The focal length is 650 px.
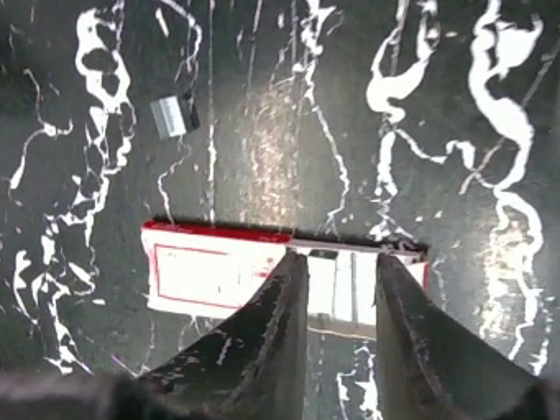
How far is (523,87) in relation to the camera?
0.758ft

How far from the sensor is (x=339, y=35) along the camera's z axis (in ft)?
0.814

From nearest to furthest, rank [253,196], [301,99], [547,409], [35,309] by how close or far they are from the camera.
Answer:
1. [547,409]
2. [301,99]
3. [253,196]
4. [35,309]

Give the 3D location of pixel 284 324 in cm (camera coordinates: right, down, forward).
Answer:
(0.1, 1.9, 10.9)

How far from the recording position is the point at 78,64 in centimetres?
29.0

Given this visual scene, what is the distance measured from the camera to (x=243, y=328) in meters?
0.100

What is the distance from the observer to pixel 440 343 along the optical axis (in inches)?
3.55

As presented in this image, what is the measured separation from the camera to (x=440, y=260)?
10.34 inches

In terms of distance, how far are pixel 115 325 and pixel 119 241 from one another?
4.6cm

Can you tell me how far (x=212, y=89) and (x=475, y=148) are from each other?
4.38 inches

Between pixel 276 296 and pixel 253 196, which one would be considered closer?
pixel 276 296

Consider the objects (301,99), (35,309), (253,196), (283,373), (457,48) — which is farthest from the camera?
(35,309)

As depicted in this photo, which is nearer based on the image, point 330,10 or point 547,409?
point 547,409

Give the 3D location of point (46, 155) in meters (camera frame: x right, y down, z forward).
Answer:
(-0.108, -0.026, 0.311)

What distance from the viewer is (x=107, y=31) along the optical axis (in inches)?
11.05

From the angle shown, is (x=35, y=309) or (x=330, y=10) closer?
(x=330, y=10)

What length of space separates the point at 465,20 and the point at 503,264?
98 millimetres

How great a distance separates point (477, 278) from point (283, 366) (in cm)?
17.3

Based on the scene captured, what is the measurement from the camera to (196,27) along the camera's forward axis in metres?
0.267

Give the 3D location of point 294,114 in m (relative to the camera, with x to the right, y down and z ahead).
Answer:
(0.006, -0.039, 0.264)

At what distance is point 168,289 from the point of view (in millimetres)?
299

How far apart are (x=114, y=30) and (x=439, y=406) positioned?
25.0 centimetres

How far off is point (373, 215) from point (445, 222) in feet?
0.098
